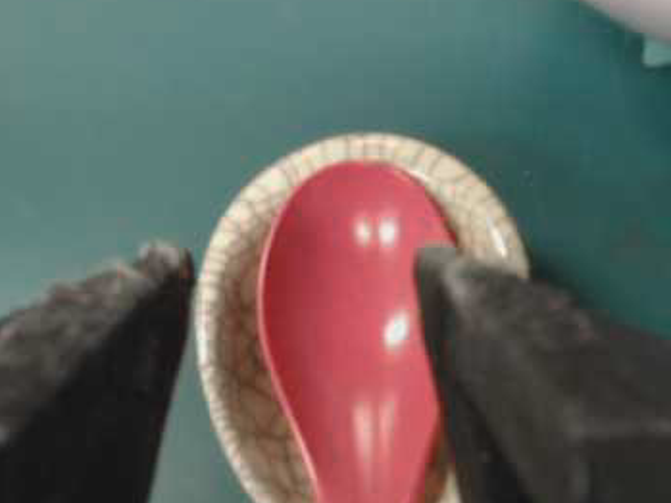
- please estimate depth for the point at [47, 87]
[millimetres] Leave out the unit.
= 309
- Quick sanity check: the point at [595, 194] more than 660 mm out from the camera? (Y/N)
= N
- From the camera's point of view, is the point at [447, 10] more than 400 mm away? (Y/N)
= N
